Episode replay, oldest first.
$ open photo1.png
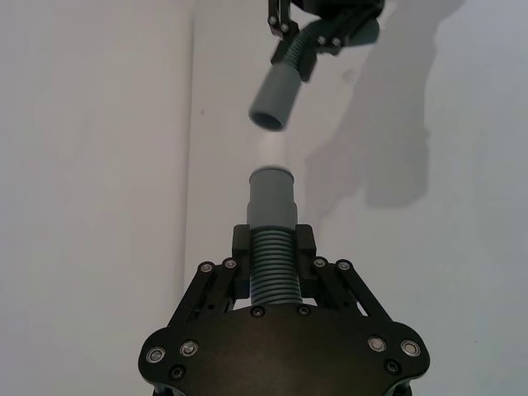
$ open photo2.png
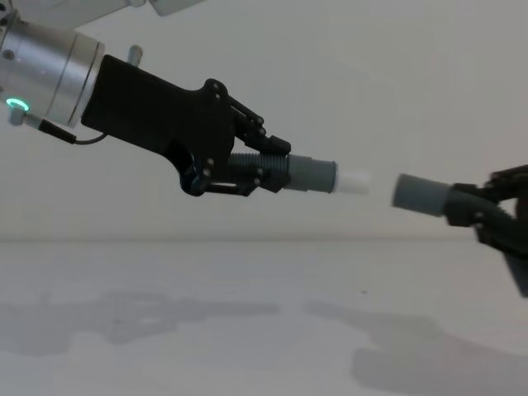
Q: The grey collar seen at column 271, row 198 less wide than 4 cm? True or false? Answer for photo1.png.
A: True
